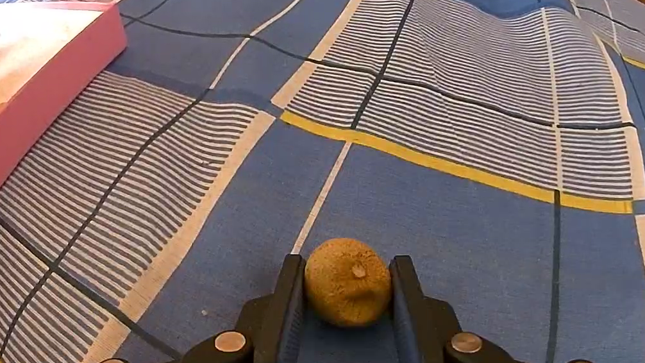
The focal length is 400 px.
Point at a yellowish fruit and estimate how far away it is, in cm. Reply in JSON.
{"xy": [346, 277], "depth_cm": 10.6}
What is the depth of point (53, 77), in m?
0.155
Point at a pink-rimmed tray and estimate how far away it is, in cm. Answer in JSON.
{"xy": [33, 57], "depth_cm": 20.0}
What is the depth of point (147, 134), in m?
0.164
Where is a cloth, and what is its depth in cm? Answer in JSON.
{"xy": [577, 173], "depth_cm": 15.6}
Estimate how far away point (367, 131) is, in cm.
17.3
